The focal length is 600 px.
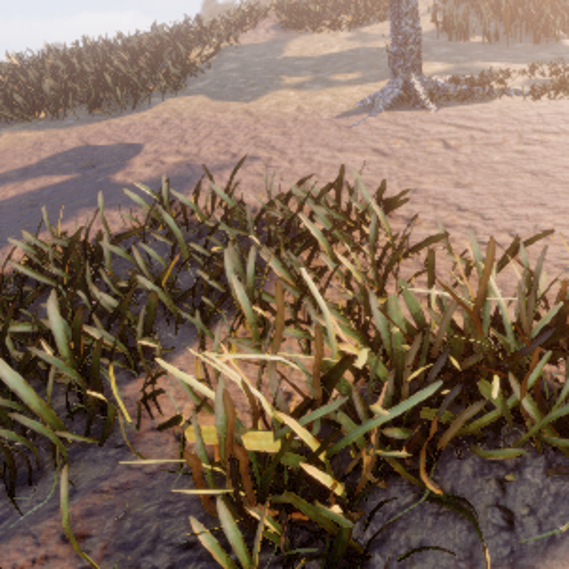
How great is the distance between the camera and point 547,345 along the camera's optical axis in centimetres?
461

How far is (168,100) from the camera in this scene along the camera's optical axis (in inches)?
664

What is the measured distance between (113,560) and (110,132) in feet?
40.4

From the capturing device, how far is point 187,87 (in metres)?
18.0

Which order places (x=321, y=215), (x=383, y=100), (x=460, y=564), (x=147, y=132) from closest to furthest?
(x=460, y=564), (x=321, y=215), (x=383, y=100), (x=147, y=132)

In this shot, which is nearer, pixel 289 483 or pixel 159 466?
pixel 289 483

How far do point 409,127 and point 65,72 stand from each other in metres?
13.2

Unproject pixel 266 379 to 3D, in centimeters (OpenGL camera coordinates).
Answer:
(-11, -74, -513)

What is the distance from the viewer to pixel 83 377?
17.2 ft

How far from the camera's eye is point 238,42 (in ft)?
74.6

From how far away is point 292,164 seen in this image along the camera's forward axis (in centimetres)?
1065

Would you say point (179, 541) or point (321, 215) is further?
point (321, 215)

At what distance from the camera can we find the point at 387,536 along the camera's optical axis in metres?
3.61

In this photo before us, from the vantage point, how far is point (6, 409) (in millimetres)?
5442

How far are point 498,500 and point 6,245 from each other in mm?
7645

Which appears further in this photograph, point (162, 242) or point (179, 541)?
point (162, 242)

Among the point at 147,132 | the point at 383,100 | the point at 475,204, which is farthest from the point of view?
the point at 147,132

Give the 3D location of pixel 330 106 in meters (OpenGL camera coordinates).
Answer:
(1.14, 4.33, -14.13)

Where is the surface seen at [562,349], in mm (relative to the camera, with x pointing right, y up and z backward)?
(2164, -498, -4520)

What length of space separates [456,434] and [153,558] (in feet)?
6.24

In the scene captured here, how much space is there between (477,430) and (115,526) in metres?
2.28

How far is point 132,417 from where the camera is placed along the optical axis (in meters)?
5.03

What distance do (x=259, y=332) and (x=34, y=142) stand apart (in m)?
11.5
